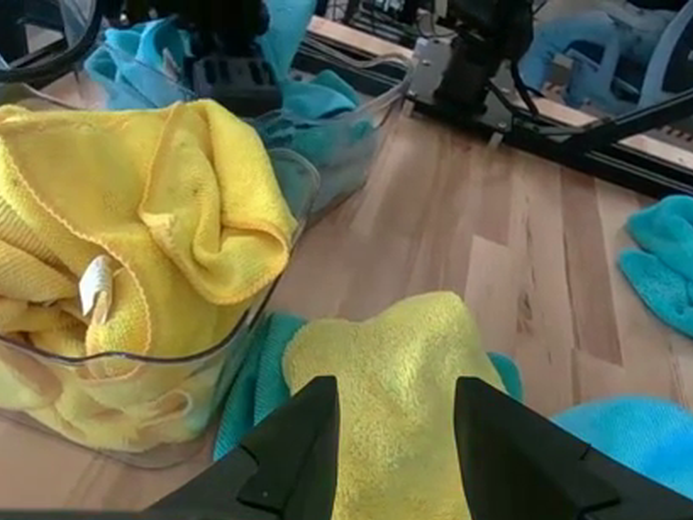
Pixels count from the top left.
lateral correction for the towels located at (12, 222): Left.
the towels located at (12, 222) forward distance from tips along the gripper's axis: 12.0 cm.
